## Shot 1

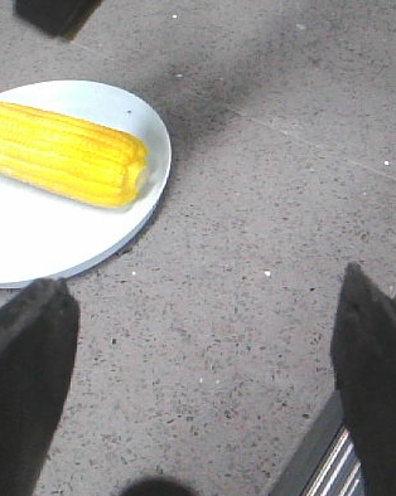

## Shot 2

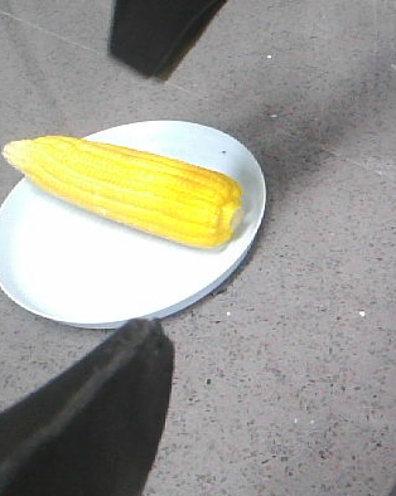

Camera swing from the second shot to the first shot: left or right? Right
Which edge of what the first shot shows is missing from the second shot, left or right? Right
